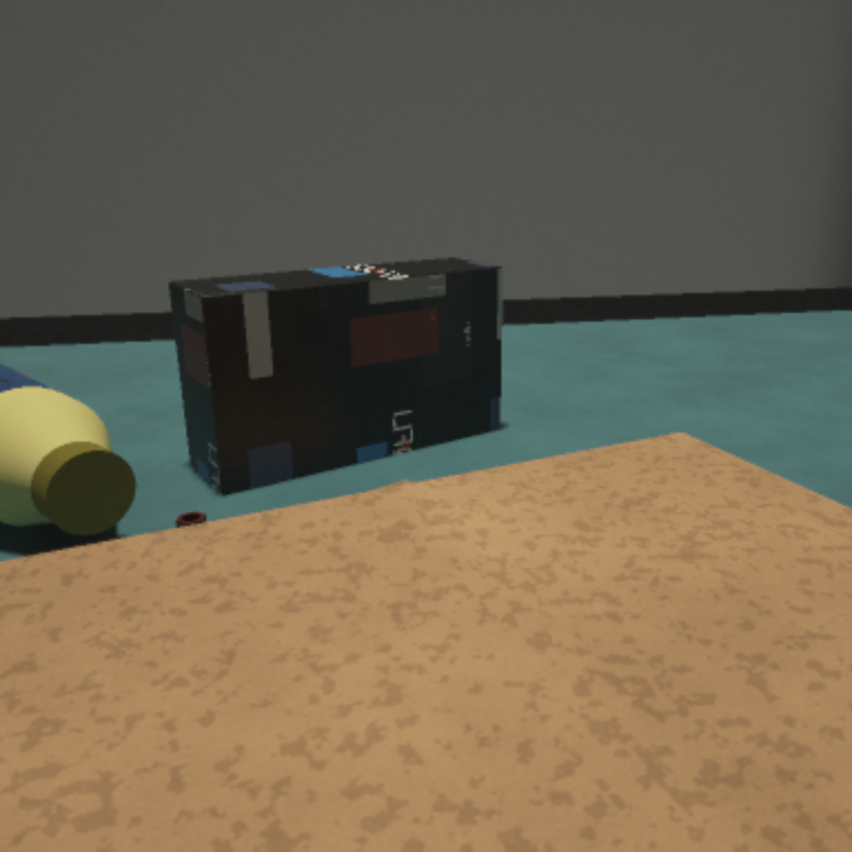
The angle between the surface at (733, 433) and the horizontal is 0°.
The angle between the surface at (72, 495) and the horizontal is 90°.
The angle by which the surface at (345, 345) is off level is 90°.
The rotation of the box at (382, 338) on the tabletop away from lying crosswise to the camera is 32°.
